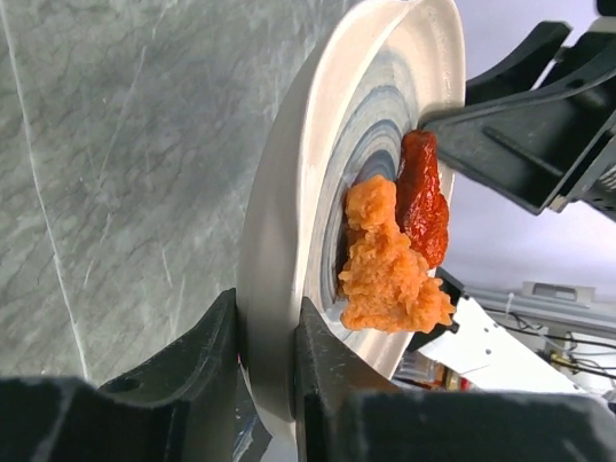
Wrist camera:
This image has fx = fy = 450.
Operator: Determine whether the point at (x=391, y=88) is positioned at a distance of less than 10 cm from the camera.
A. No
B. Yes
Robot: A
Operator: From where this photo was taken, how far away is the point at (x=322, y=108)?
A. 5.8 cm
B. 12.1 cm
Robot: B
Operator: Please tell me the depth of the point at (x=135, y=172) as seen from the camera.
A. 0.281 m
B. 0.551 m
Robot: A
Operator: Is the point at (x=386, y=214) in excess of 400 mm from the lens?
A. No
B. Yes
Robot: A
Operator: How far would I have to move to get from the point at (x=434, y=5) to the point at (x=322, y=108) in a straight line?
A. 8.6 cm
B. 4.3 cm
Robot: A
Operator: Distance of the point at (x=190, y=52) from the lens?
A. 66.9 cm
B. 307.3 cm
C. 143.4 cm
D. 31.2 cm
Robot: D
